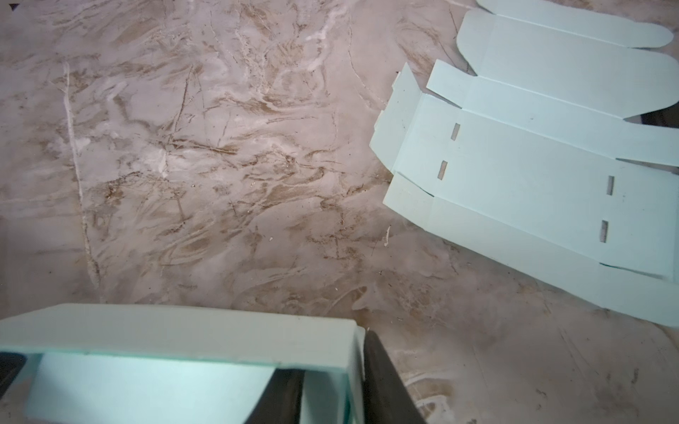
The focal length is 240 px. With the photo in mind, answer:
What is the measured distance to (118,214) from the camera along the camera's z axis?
0.248 meters

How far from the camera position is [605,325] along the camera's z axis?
0.625 feet

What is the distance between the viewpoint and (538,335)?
0.629ft

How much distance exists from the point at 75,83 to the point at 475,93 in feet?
1.590

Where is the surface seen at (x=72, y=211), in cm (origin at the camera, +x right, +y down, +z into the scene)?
(-27.6, 0.3, 25.2)

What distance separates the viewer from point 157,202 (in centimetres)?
24.9

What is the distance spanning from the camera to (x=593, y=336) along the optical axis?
0.620ft

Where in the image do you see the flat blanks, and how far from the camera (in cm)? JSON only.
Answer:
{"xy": [532, 172], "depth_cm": 22.9}

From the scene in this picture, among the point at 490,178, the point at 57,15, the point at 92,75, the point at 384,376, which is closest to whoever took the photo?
the point at 384,376

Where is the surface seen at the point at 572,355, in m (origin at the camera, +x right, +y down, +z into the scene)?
(0.186, 0.107, 0.186)

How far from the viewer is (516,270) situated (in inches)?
8.15

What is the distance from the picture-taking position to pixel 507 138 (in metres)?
0.241

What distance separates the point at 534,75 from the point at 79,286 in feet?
1.654

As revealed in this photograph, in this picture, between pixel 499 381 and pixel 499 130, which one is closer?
pixel 499 381

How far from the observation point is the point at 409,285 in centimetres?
20.9

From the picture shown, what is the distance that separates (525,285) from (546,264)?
2.5cm

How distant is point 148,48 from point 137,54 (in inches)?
0.64

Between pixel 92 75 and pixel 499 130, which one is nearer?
pixel 499 130
